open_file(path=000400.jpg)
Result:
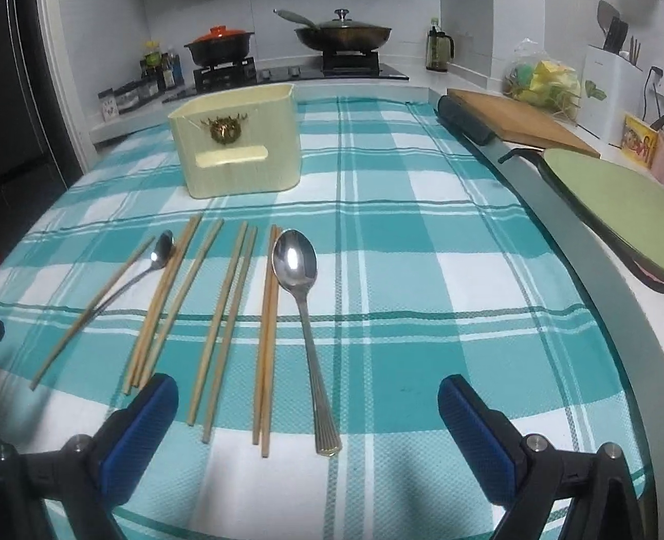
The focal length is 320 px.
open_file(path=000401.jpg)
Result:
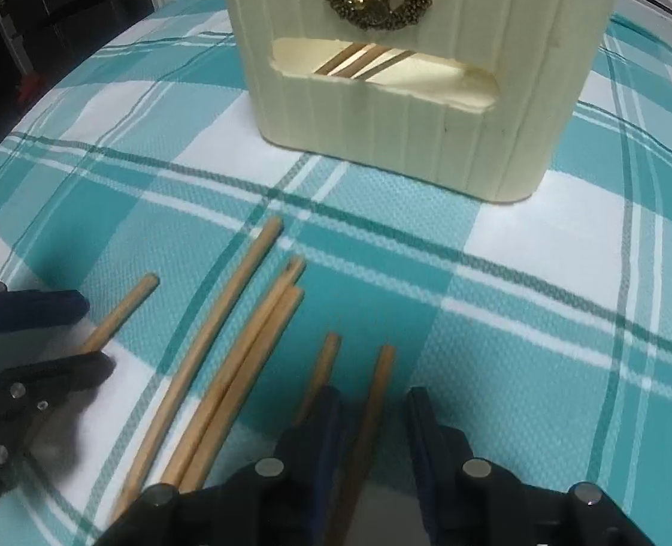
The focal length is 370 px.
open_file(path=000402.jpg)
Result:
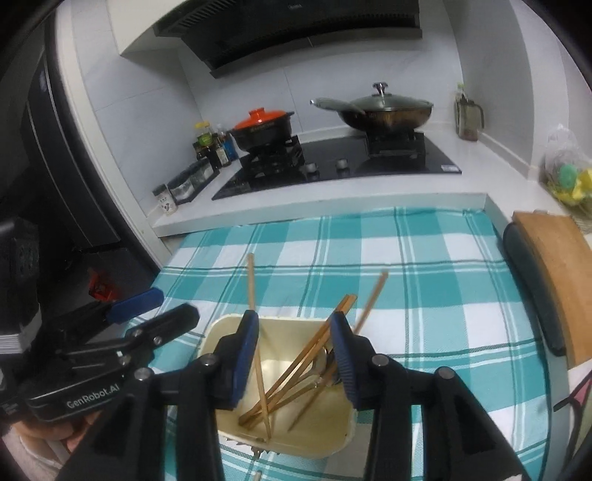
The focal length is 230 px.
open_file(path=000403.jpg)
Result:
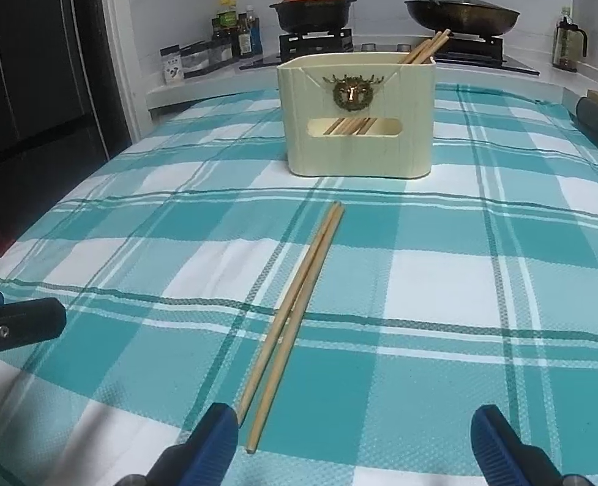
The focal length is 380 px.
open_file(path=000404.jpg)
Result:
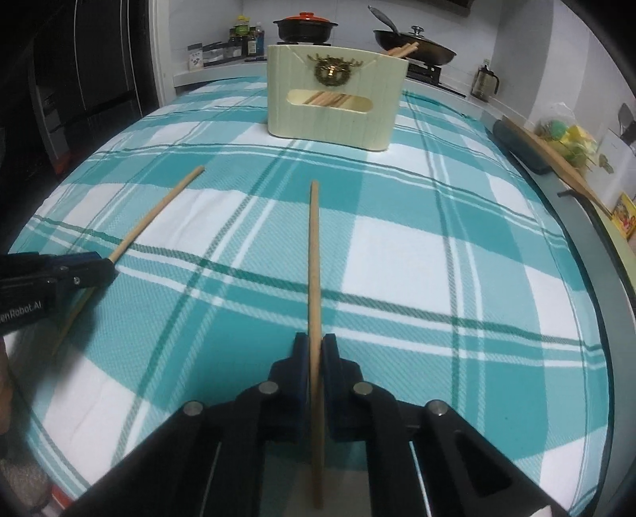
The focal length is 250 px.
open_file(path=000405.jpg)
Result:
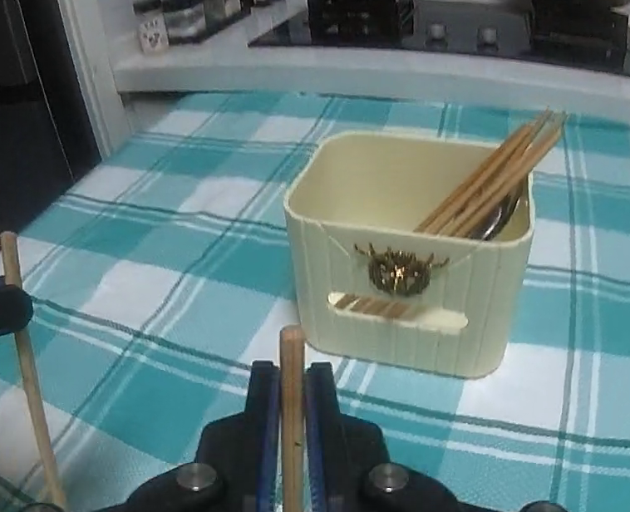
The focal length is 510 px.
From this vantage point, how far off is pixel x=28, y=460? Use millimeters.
~318mm

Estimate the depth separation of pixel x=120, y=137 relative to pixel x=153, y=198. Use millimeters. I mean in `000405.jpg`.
~339mm

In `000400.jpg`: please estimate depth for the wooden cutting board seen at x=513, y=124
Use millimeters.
~409mm

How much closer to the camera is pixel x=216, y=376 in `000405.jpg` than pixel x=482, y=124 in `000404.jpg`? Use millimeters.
99mm

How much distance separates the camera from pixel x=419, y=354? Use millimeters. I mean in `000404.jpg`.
~126mm

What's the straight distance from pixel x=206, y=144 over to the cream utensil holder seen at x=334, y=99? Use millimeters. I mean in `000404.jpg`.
~167mm

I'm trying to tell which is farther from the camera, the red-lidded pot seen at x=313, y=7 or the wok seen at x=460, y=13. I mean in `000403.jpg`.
The red-lidded pot

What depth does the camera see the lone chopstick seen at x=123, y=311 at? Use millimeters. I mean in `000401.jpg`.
~148mm

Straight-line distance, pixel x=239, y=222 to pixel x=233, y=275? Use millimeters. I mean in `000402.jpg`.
~190mm

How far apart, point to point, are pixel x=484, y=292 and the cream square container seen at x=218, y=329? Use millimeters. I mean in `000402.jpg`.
~406mm

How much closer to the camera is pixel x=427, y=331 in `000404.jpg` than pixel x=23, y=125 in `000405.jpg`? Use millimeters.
832mm

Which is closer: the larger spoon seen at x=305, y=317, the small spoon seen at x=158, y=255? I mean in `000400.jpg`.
The larger spoon

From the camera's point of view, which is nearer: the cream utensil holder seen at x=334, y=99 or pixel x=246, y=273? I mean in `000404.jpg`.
Pixel x=246, y=273

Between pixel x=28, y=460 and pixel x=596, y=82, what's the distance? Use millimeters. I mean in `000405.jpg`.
~821mm

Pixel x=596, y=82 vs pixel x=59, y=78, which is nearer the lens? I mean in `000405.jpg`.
Pixel x=596, y=82

